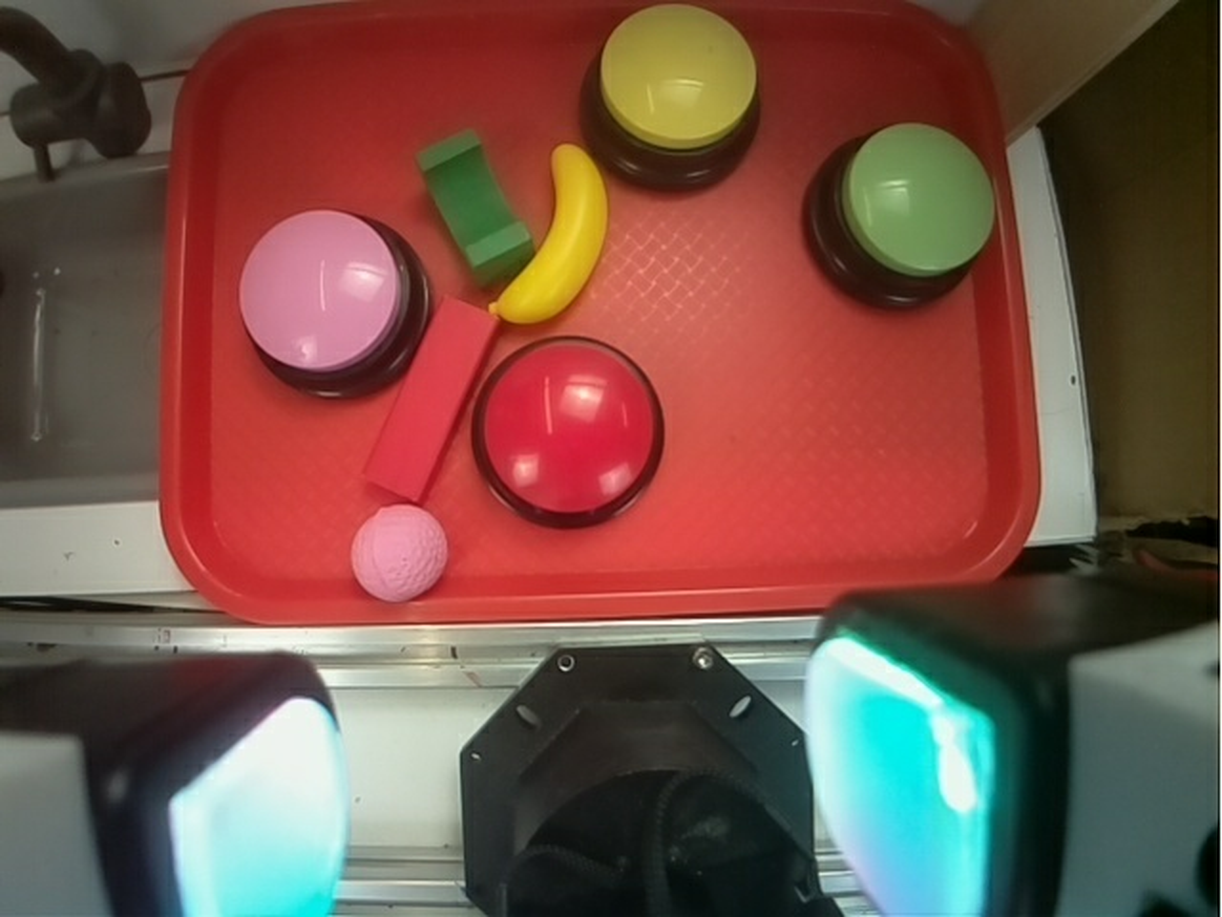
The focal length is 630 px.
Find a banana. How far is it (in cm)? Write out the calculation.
Location: (558, 237)
Endpoints: (527, 324), (593, 163)
Size in pixels = √((593 - 527)² + (324 - 163)²) = 174 px
Real size ≈ 8.1 cm
Distance from the camera = focal length × real size / size in pixels = 630 × 8.1 / 174 = 29.3 cm
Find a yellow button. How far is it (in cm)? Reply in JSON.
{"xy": [678, 81], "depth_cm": 26.6}
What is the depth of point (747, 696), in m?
0.264
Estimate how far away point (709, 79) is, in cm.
26.5
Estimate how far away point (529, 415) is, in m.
0.265
